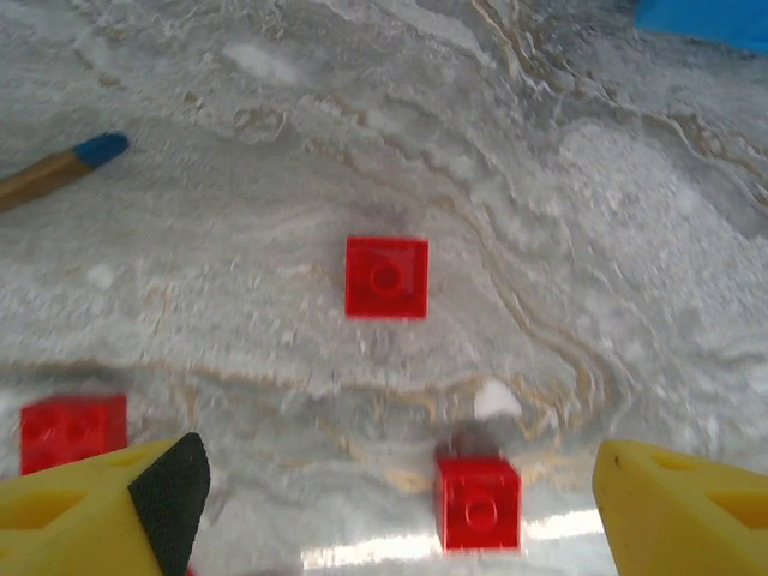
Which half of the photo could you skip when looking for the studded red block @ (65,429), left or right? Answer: Right
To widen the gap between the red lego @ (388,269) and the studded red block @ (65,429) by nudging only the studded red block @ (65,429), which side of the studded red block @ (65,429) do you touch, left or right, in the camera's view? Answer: Right
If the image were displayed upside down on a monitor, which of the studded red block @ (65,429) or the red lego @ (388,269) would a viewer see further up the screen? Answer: The studded red block
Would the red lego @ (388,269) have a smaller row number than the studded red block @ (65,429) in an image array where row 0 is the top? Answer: Yes
